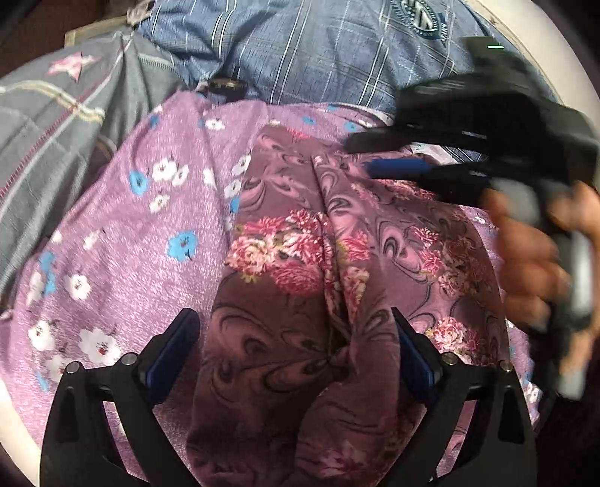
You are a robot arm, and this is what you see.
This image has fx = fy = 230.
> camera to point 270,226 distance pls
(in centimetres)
12.6 cm.
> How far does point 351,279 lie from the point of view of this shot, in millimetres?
94 mm.
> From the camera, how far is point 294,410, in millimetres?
75 mm.
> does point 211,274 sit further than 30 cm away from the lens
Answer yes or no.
No.
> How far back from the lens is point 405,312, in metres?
0.108 m.
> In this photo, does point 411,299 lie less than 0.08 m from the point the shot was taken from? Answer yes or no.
No.
